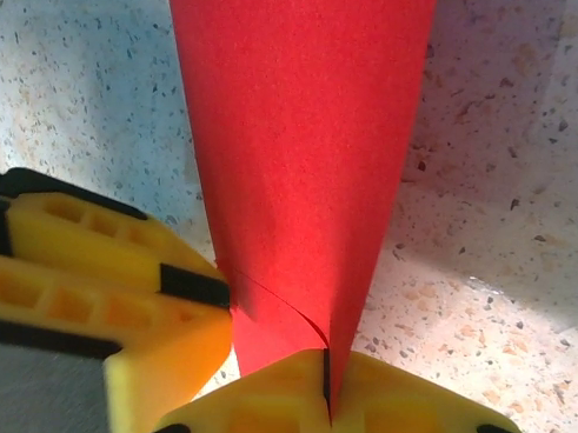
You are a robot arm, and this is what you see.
How far is point <412, 133> from where the picture was taken? -> The camera is 10.4 cm from point <412, 133>.
Estimate the distance that separates point <298, 298> and point <59, 332>. -> About 5.7 cm apart.
please estimate depth for point <298, 298> -> I'd say 12.5 cm.
What depth does the camera see point <159, 405> at? -> Point <159, 405> sits about 11.1 cm away.
Point <510, 304> is how far from the camera? -> Its depth is about 10.3 cm.
i need the depth for point <478, 220> -> It's 10.1 cm away.
please estimate depth for point <30, 431> -> Somewhere near 9.8 cm.
how far away is point <412, 133> from point <159, 405> -> 8.7 cm or so.
